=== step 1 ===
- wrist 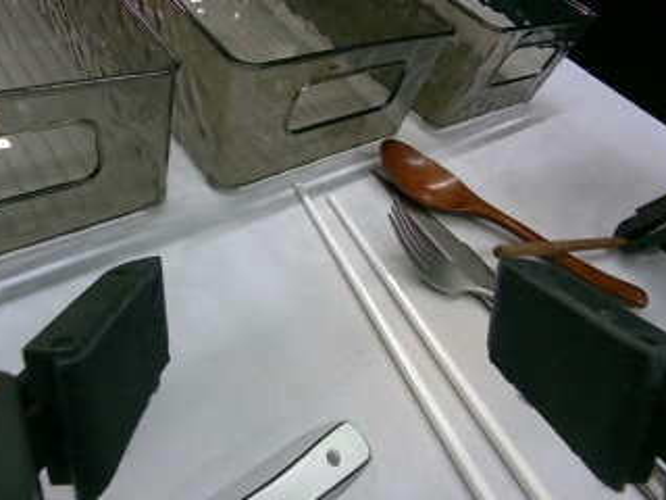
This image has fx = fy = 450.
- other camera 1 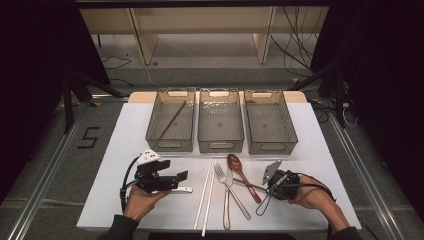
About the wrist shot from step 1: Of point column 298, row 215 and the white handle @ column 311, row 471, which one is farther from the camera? point column 298, row 215
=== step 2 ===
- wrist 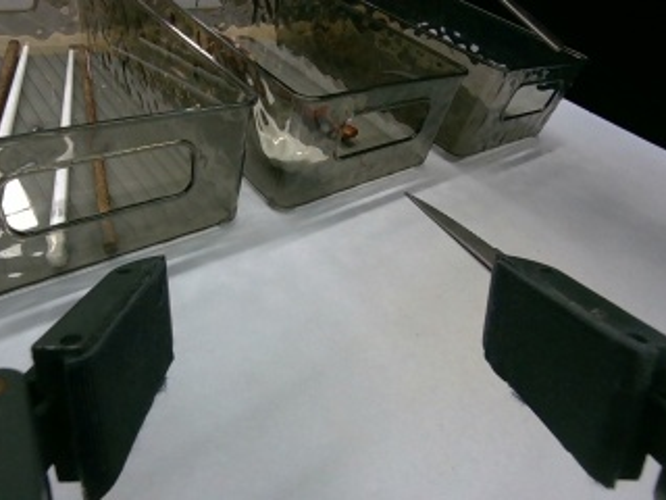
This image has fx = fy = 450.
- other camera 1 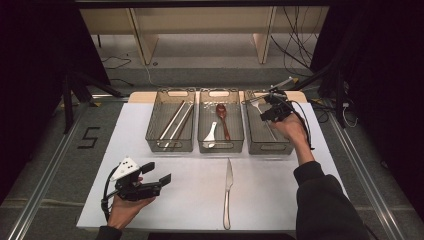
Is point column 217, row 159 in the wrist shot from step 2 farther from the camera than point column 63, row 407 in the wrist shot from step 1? yes
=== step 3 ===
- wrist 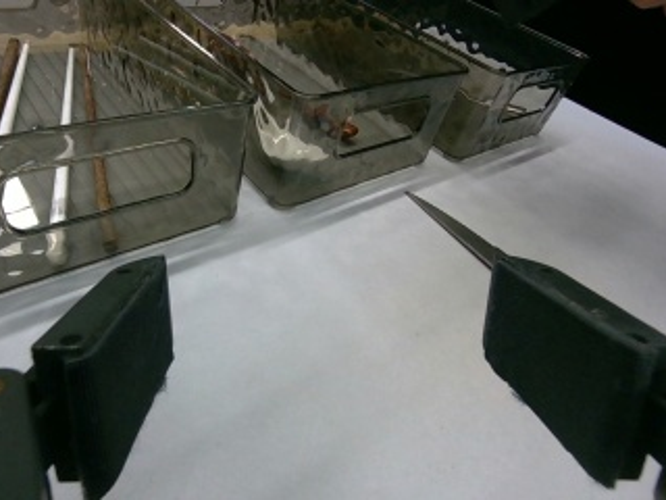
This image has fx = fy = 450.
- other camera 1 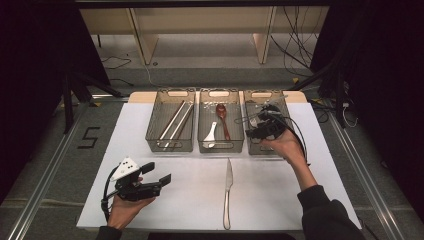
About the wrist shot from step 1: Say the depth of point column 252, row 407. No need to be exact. 0.18 meters
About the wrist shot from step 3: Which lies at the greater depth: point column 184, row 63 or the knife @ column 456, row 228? the knife @ column 456, row 228
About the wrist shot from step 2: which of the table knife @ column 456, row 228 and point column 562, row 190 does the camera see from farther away point column 562, row 190
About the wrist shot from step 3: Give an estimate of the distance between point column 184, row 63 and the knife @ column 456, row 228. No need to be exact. 0.20 meters
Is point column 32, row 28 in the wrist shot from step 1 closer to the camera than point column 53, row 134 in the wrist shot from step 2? no
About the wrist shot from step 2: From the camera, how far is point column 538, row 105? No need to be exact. 0.42 meters
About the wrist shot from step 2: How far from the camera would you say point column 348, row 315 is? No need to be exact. 0.23 meters
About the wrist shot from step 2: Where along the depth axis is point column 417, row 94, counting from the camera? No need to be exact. 0.29 meters
